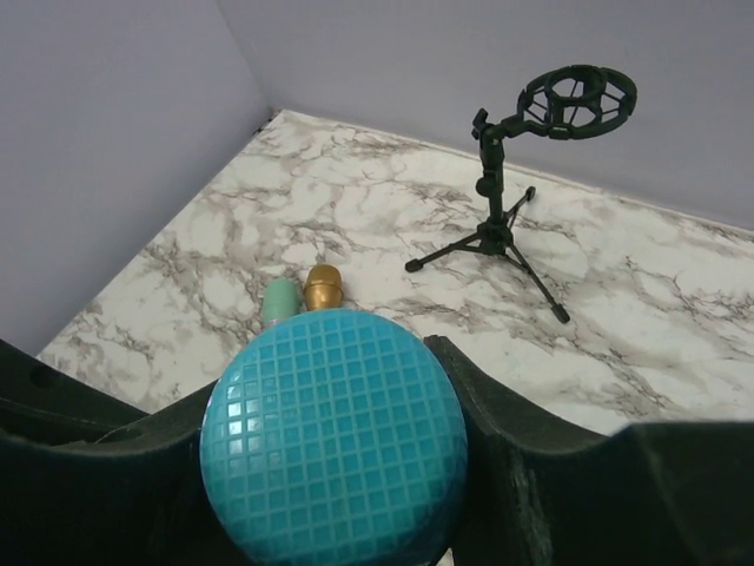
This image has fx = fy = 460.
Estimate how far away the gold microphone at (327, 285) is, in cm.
54.5
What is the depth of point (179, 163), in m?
0.79
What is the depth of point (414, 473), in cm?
7.8
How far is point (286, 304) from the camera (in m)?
0.56
